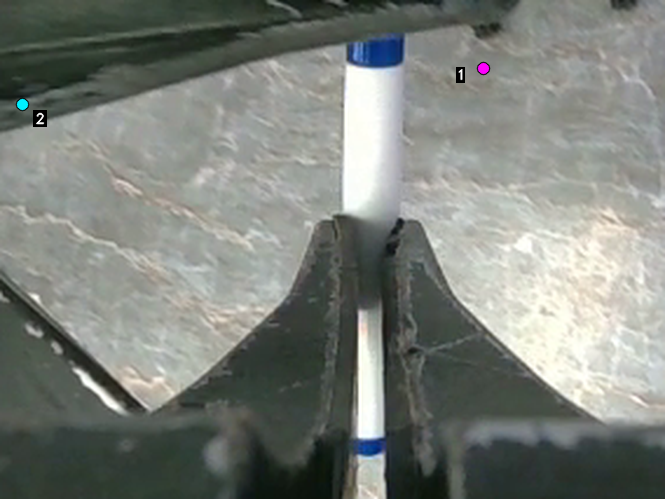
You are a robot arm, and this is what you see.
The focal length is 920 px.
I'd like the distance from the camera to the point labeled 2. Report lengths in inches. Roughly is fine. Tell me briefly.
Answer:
The point labeled 2 sits about 4in away.
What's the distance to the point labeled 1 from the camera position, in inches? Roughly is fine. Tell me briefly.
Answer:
The camera is 11in from the point labeled 1.
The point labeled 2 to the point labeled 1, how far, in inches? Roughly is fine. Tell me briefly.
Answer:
8in
